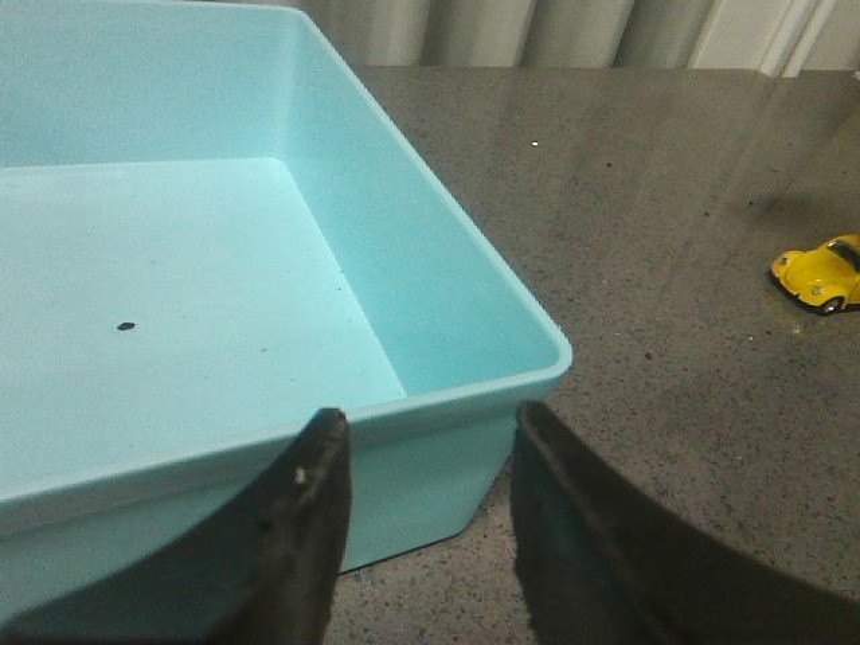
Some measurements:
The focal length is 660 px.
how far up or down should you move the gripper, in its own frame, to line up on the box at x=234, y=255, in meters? Down 0.037 m
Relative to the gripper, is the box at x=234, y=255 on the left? Yes
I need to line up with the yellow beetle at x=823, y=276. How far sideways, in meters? Right 0.272 m
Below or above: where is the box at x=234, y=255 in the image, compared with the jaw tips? Above
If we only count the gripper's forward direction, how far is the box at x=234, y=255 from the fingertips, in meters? 0.258 m
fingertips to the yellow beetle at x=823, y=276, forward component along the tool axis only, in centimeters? 33.0 cm
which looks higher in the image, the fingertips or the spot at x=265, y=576 The fingertips
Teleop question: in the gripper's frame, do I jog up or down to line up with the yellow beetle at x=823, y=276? Down
